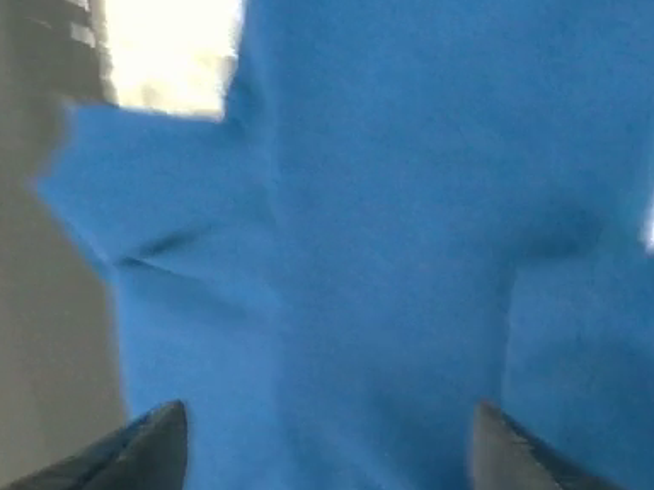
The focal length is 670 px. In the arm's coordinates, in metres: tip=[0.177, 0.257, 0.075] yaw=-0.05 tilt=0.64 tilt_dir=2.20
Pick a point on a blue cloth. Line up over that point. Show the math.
Blue cloth: pixel (399, 242)
Going straight down, the gripper lands at: (416, 333)
Error right in the image ≈ -0.005 m
Error up in the image ≈ 0.027 m
Image right, in the arm's axes = (cos(yaw), sin(yaw)) = (cos(-0.05), sin(-0.05)) = (0.999, -0.050)
Image up, in the arm's axes = (-sin(yaw), cos(yaw)) = (0.050, 0.999)
Move = error right × image right + error up × image up = -0.005 × (0.999, -0.050) + 0.027 × (0.050, 0.999) = (-0.004, 0.027) m
New position = tip + move = (0.177, 0.257) + (-0.004, 0.027) = (0.173, 0.284) m
Length of the move = √((-0.004)² + 0.027²) = 0.027 m
Lined up before the move (within 0.02 m)? 0.027 ≥ 0.02, so no
